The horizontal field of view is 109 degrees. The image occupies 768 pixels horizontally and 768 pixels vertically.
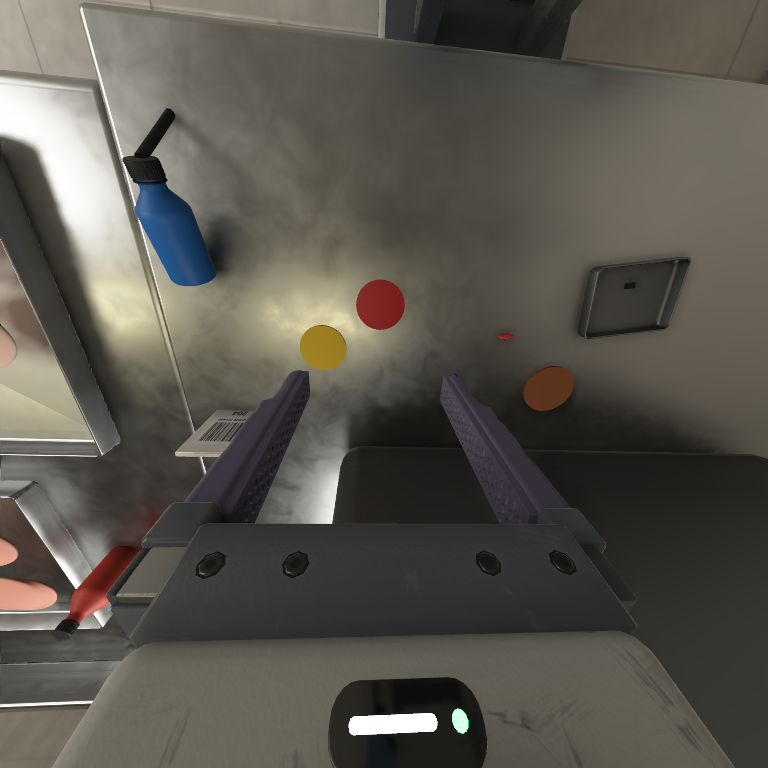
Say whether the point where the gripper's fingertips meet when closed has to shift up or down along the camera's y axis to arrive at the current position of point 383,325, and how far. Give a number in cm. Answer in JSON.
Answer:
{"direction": "up", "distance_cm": 9.5}

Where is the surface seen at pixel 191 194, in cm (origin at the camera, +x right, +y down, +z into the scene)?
(-25.4, -25.0, 35.9)

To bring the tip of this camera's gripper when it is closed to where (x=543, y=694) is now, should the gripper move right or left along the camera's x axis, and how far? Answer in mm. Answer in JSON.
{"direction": "right", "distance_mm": 26}

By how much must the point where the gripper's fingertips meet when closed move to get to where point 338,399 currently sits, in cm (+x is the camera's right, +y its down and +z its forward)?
(-7.8, 2.7, 32.8)

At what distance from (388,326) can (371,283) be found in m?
0.07

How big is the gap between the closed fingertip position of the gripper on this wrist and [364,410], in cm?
34.6

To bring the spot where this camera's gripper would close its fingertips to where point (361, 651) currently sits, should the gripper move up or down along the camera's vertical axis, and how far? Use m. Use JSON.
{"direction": "down", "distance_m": 0.038}

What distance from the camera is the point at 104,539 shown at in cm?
64.8

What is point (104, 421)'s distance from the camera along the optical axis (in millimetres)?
496

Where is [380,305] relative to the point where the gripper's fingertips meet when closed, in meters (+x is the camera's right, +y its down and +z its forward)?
(-0.001, -0.123, 0.254)

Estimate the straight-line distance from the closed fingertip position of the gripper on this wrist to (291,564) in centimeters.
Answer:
12.3

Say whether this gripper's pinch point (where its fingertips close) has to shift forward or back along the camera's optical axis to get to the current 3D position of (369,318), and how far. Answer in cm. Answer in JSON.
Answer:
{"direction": "forward", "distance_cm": 26.2}

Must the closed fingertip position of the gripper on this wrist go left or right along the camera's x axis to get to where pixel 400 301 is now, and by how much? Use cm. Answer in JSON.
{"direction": "right", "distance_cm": 3.0}

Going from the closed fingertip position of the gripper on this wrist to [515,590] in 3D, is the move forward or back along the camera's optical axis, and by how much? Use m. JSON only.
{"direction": "back", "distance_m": 0.119}

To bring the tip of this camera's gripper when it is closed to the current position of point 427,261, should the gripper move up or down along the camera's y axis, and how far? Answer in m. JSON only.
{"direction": "up", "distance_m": 0.184}

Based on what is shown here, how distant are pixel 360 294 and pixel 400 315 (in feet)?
0.23

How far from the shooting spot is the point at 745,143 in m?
0.36

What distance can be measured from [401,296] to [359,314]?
7.1 cm

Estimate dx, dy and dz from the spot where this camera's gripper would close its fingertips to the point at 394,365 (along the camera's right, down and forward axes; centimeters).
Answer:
(2.3, -3.3, 30.6)

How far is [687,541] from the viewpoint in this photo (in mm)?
367
